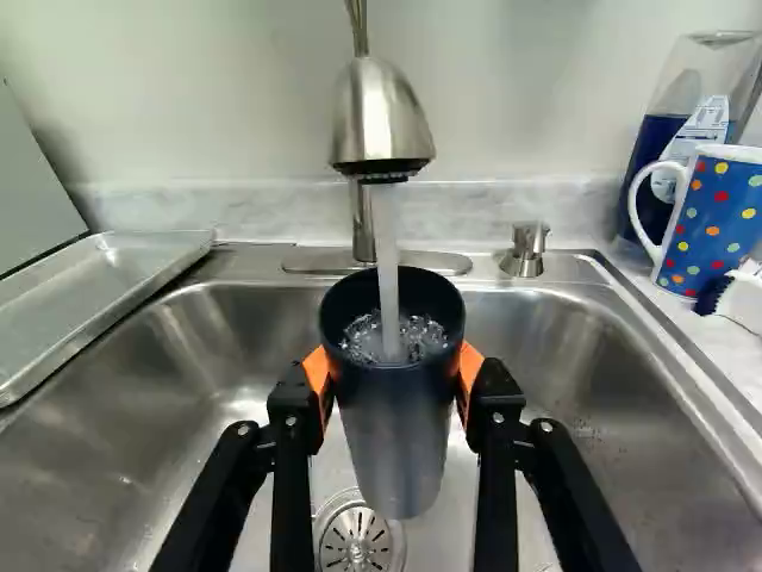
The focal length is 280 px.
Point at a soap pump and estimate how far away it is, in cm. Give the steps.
Pixel: (525, 249)
Edges: (519, 276), (527, 222)
Span in pixels = √((527 − 519)² + (276 − 222)²) = 55 px
Physical span ≈ 6.6 cm
Depth = focal length × physical span ÷ span in pixels = 280 × 6.6 ÷ 55 = 33.6 cm
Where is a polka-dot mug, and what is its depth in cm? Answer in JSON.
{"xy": [717, 222], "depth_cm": 26.0}
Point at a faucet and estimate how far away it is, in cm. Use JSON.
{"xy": [378, 118], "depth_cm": 12.2}
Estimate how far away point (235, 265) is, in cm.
40.1
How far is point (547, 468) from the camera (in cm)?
10.9
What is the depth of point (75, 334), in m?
0.253
